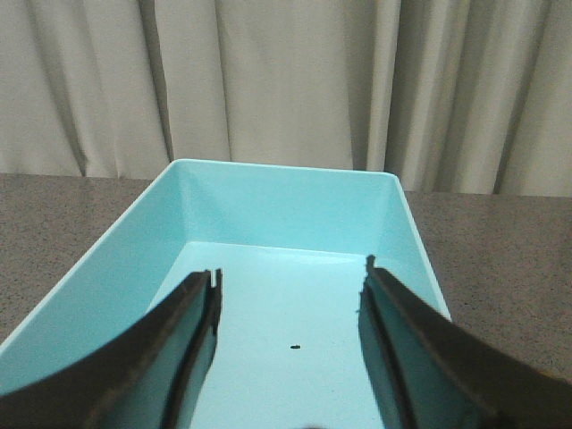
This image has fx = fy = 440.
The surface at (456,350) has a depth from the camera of 8 cm.
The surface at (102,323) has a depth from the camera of 31 cm.
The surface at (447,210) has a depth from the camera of 61 cm.
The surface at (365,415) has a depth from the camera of 31 cm.
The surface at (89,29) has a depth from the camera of 58 cm.
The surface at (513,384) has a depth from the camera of 7 cm.
